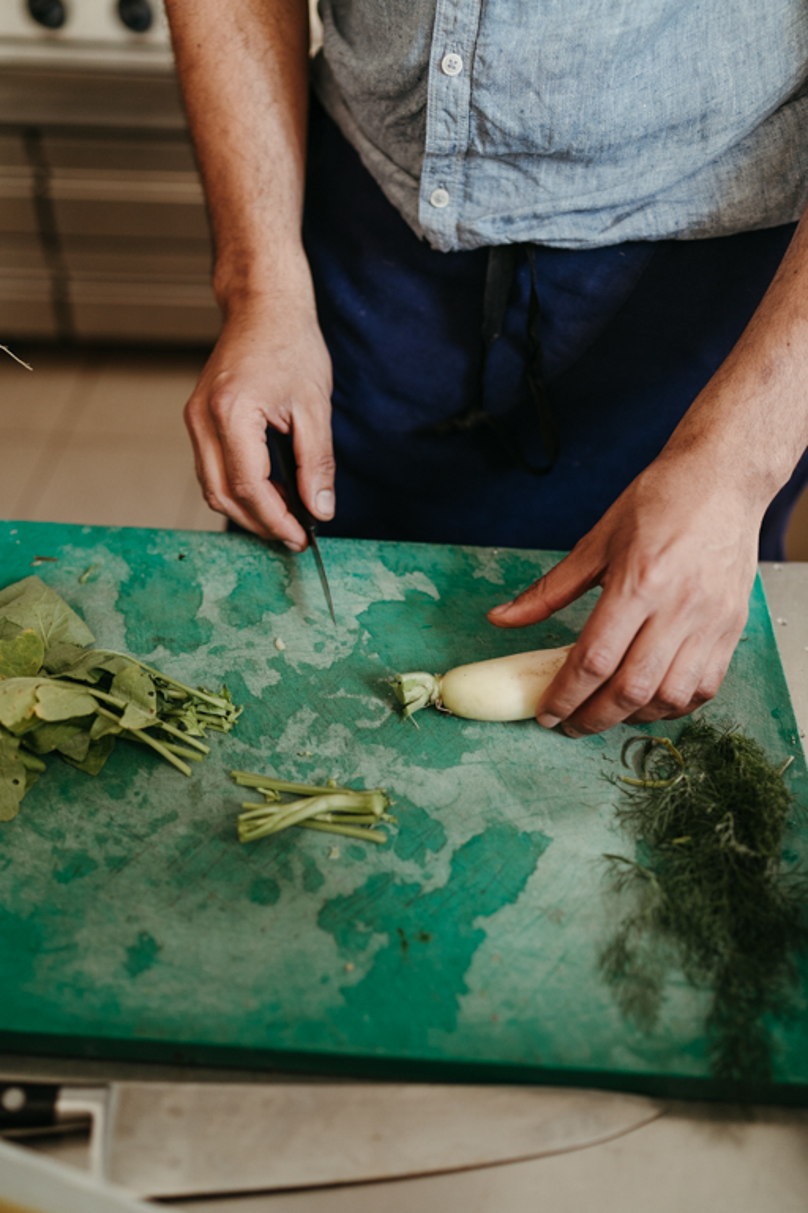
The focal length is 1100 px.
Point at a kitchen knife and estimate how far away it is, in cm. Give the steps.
Location: (299, 506)
Edges: (276, 430), (335, 626)
Apparent span = sqrt((335 - 276)**2 + (626 - 430)**2) = 205 px
Physical span ~ 11.8 cm
Depth = focal length * physical span / apparent span = 1100 * 11.8 / 205 = 63.3 cm
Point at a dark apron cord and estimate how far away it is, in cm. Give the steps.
Location: (532, 364)
Edges: (505, 245), (523, 471)
Apparent span = sqrt((523 - 505)**2 + (471 - 245)**2) = 227 px
Physical span ~ 13.9 cm
Depth = focal length * physical span / apparent span = 1100 * 13.9 / 227 = 67.4 cm
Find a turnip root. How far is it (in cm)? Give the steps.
Location: (485, 686)
Edges: (398, 698), (557, 672)
Apparent span = sqrt((557 - 398)**2 + (698 - 672)**2) = 161 px
Physical span ~ 8.3 cm
Depth = focal length * physical span / apparent span = 1100 * 8.3 / 161 = 56.7 cm
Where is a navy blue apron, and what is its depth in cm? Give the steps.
Location: (441, 368)
Edges: (332, 354), (805, 458)
Apparent span = sqrt((805 - 332)**2 + (458 - 354)**2) = 484 px
Physical span ~ 31.6 cm
Depth = focal length * physical span / apparent span = 1100 * 31.6 / 484 = 71.8 cm
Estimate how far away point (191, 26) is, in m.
0.68
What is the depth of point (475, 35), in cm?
57.5
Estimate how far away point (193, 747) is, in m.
0.55
